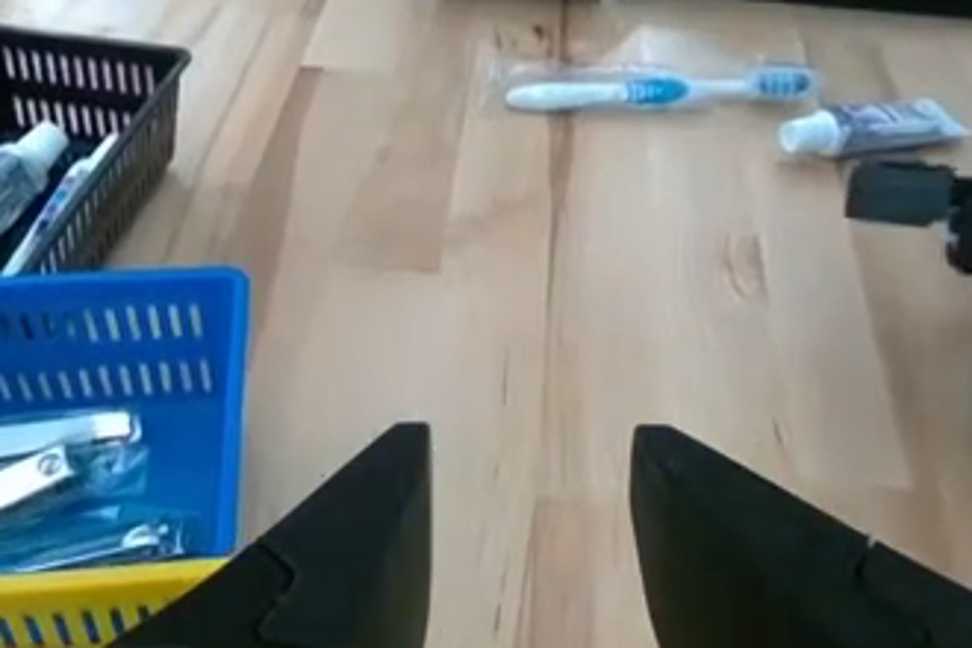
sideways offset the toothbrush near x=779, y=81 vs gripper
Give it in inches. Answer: Looks like 6 in right.
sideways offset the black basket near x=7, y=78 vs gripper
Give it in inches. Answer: Looks like 8 in left.
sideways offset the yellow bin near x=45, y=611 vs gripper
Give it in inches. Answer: Looks like 4 in left.
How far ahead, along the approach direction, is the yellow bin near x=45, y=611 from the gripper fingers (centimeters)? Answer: The yellow bin near x=45, y=611 is 10 cm ahead.
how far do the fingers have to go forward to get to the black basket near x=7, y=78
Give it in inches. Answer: Roughly 14 in.
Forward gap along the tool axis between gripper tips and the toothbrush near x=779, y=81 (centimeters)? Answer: 41 cm more.
